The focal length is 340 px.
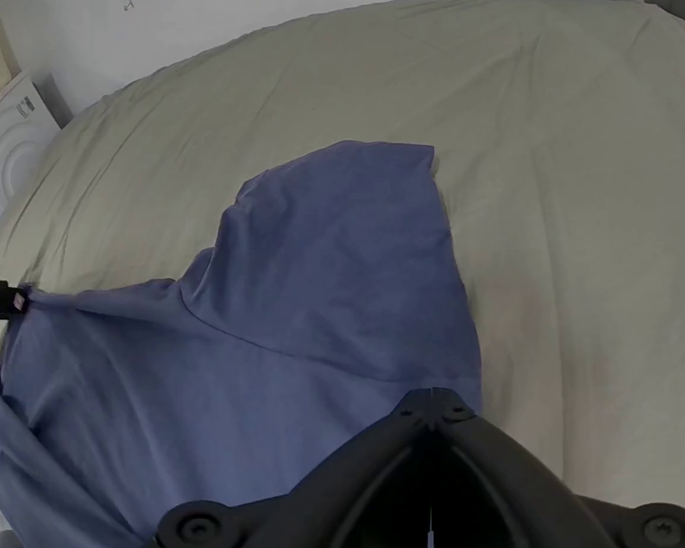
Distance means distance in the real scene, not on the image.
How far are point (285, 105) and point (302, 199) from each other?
8.06 inches

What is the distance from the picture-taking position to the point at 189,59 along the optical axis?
815 millimetres

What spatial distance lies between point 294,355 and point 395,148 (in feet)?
0.557

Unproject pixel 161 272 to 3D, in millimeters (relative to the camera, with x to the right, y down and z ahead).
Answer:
(-165, 1, 283)

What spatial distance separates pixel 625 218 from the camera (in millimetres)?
172

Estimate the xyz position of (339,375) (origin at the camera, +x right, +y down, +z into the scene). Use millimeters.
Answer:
(-3, 55, 181)

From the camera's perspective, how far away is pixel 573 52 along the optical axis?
295mm

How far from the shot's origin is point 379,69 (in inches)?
14.73

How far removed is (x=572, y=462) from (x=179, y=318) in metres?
0.259

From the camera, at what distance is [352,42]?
472 mm

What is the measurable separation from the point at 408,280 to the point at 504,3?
0.661 m

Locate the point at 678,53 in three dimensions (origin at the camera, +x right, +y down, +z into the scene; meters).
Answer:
(0.460, -0.324, 0.235)

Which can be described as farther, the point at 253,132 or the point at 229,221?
the point at 253,132

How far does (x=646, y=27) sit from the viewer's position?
0.300m

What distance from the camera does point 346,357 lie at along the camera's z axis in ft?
0.602

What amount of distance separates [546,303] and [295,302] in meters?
0.151

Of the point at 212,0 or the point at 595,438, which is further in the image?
the point at 212,0

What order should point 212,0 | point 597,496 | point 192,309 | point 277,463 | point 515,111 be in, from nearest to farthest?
point 597,496 → point 277,463 → point 192,309 → point 515,111 → point 212,0

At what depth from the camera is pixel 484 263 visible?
0.194 m

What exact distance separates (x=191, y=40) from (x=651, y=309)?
1276mm

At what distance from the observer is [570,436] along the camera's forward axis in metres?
0.129

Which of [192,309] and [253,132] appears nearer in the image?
[192,309]

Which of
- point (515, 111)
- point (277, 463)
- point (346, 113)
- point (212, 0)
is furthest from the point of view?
point (212, 0)
